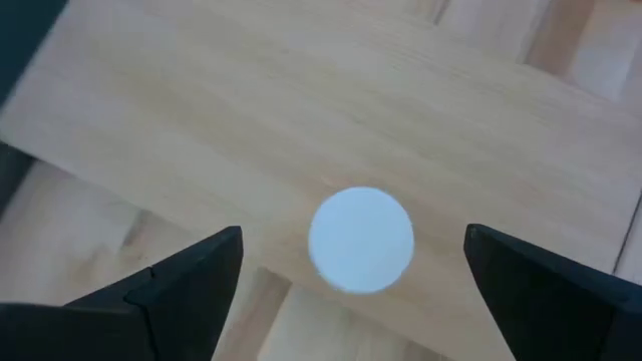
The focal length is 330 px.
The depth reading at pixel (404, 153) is 20.3 cm.
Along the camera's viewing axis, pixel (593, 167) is 20.2 cm out.
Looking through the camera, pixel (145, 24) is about 21.2 cm away.
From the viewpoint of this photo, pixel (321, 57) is 21.0 cm away.
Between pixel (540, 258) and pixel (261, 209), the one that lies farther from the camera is pixel (261, 209).
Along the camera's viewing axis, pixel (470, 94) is 20.8 cm out.
